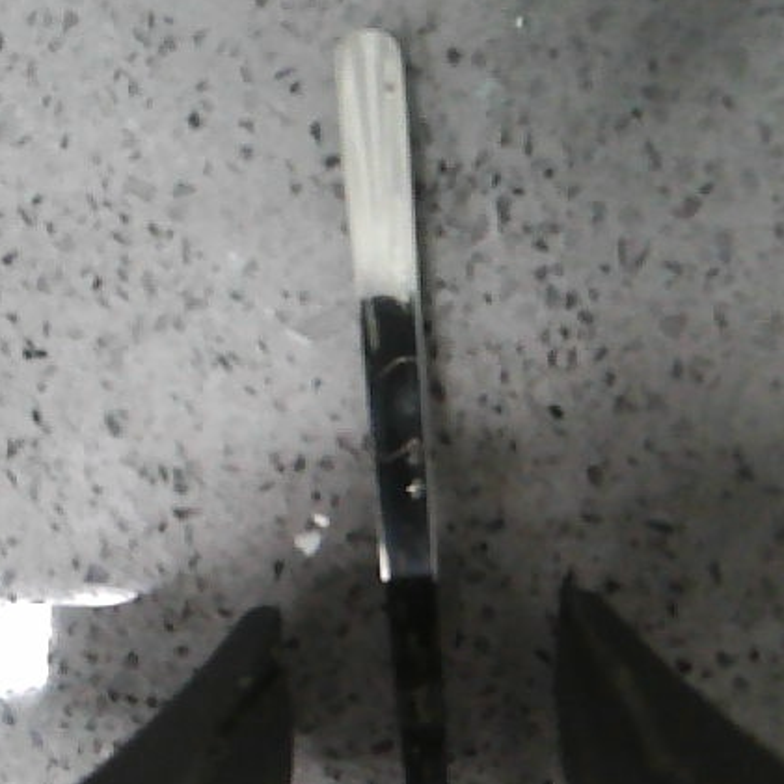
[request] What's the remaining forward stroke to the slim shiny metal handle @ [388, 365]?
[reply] 1.7cm
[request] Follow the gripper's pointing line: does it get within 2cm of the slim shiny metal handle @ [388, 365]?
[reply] nope
